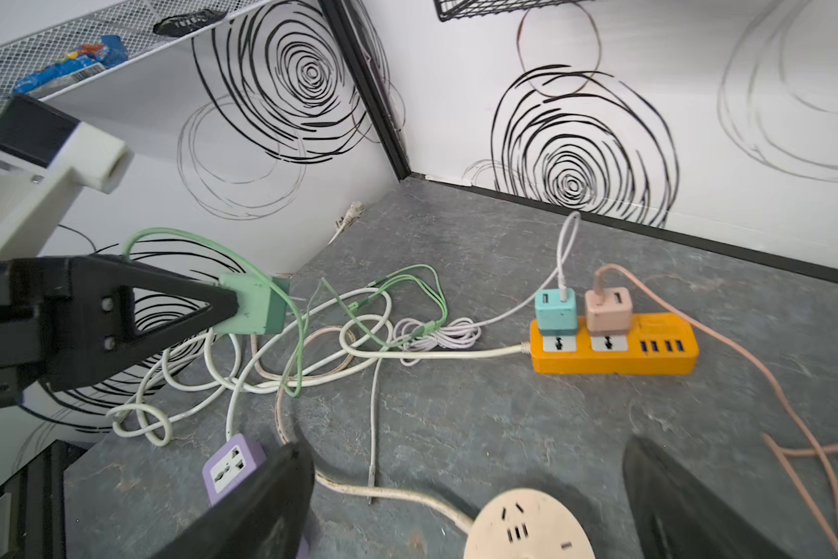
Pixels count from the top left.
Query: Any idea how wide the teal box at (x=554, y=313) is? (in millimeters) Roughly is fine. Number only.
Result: 39
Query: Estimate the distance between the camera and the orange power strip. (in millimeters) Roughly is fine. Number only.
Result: 326
